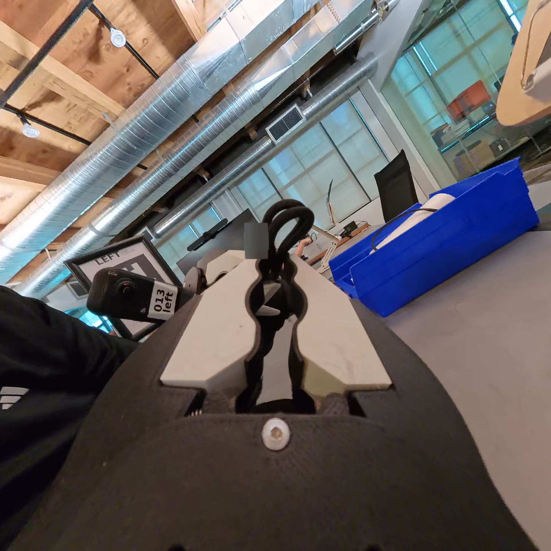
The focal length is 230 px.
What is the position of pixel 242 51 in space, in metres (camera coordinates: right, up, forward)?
(-0.341, 2.308, 2.382)

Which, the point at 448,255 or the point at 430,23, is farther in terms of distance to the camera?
the point at 430,23

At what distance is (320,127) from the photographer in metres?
4.929

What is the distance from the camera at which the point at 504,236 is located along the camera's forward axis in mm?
346

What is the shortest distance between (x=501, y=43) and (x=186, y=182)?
586.7 centimetres

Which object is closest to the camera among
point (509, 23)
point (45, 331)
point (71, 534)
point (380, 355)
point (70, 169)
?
point (71, 534)

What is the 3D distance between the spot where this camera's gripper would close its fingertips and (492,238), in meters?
0.381

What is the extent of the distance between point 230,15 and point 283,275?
3.308 m

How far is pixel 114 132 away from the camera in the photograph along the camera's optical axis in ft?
8.166

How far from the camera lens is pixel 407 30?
3.141 m

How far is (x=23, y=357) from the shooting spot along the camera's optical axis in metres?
0.292

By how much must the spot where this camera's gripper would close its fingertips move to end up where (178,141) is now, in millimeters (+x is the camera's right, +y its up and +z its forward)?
(-1328, 1820, 3015)

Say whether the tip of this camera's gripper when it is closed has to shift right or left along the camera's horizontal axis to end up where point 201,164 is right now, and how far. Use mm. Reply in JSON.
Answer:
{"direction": "left", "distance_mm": 1378}

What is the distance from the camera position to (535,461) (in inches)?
5.09

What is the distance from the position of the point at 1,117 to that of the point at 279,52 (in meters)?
3.007

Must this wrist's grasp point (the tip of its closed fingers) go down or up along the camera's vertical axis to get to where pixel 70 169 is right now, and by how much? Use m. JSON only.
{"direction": "up", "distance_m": 1.195}

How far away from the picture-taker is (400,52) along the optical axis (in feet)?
11.490

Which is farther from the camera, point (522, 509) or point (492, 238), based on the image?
point (492, 238)

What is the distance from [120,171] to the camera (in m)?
2.846

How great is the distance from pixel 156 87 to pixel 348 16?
2.424m

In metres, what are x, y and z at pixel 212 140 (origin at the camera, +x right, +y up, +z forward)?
(-0.870, 1.864, 3.191)

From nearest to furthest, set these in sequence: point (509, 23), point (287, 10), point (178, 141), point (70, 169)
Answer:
1. point (287, 10)
2. point (70, 169)
3. point (178, 141)
4. point (509, 23)

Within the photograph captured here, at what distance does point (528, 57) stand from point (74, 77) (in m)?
3.255

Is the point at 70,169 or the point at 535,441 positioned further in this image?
the point at 70,169

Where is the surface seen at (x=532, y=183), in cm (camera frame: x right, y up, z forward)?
(271.8, 97.3, 244.5)

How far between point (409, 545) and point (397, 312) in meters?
0.371

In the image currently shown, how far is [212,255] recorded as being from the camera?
0.230m
